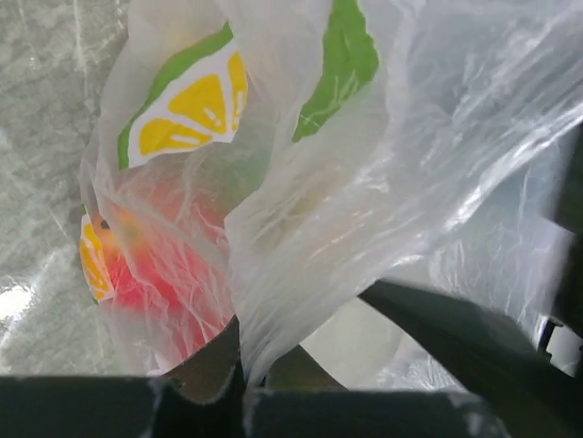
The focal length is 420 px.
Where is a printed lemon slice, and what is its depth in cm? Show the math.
Position in the image: (95, 271)
Endpoints: (81, 219), (103, 300)
Apparent size = √((103 - 81)² + (300 - 219)²) = 84 px
Actual size ≈ 5.5 cm
Depth = focal length · actual size / apparent size = 420 · 5.5 / 84 = 27.5 cm
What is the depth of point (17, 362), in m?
0.265
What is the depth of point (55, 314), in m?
0.272
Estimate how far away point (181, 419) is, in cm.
4.4
